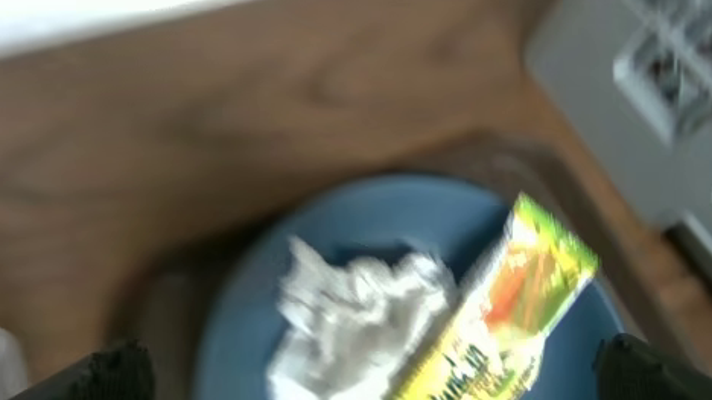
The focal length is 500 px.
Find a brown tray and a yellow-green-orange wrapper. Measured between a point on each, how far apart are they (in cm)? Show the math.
Brown tray: at (508, 165), depth: about 34.6 cm
Yellow-green-orange wrapper: at (475, 371), depth: about 24.4 cm
Offset in the image plane: about 11.6 cm
Depth offset = 34.6 - 24.4 = 10.2 cm
Total distance = sqrt(offset in the image plane^2 + depth offset^2) = sqrt(11.6^2 + 10.2^2) = 15.4 cm
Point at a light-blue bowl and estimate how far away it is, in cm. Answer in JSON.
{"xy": [387, 216], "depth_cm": 27.4}
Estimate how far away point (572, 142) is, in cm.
36.6
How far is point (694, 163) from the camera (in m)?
0.292
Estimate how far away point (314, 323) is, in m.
0.255
